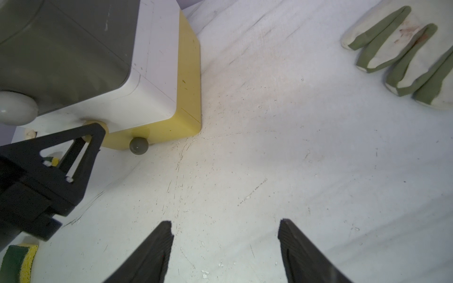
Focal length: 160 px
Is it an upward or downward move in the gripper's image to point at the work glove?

Nudge it up.

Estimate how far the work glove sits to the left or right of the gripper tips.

About 23.1 cm to the right, I think.

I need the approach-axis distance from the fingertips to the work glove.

18.0 cm.

